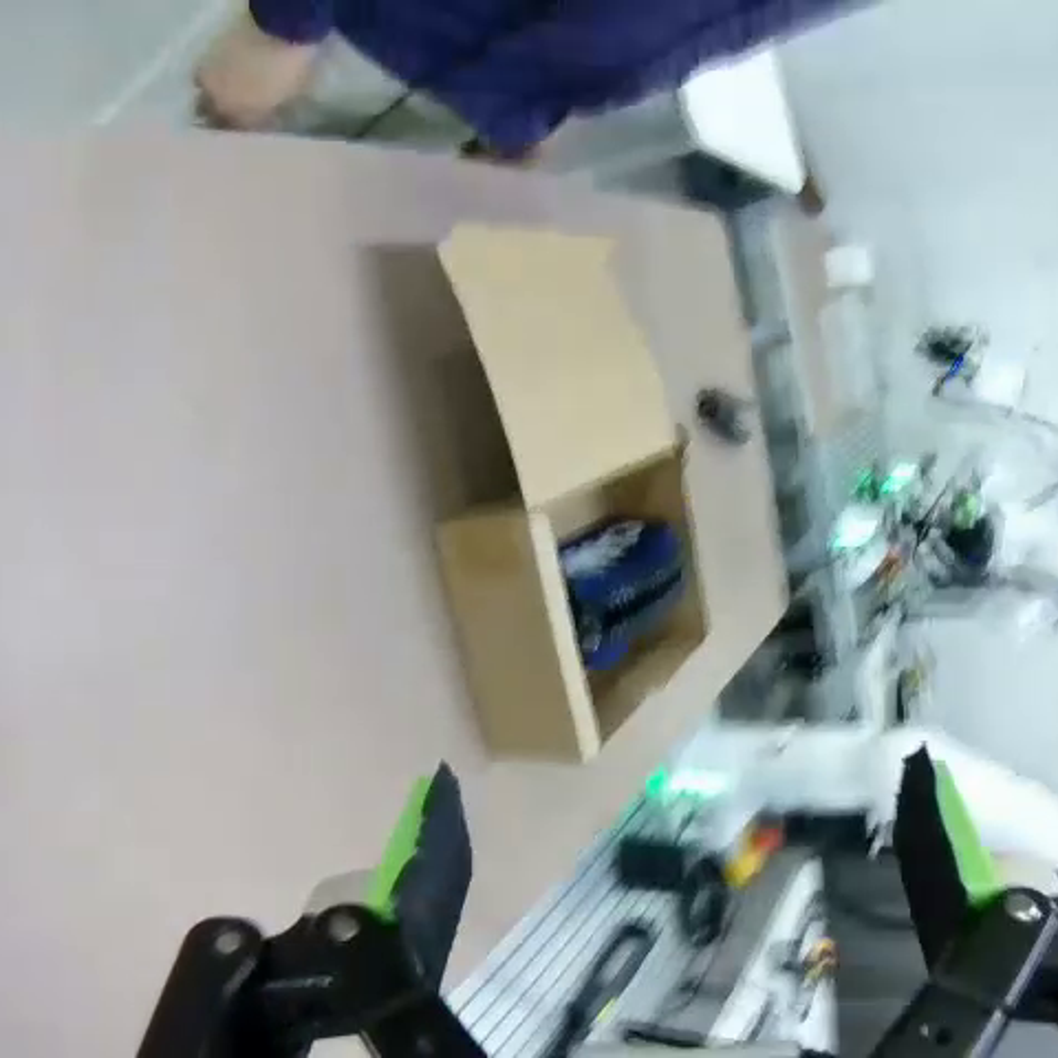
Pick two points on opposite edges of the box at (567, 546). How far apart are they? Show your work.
Actual size ≈ 37.7 cm
Edge pixels: (525, 232), (595, 752)
Size in the image = √((595 − 525)² + (752 − 232)²) = 525 px
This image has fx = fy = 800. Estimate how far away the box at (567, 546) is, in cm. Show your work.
Depth = focal length × actual size ÷ size in the image = 800 × 37.7 ÷ 525 = 57.4 cm
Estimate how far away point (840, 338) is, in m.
2.103
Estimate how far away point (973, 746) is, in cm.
364.9
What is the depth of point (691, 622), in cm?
74.2
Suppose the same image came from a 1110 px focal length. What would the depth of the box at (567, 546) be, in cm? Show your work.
Depth = focal length × actual size ÷ size in the image = 1110 × 37.7 ÷ 525 = 79.7 cm
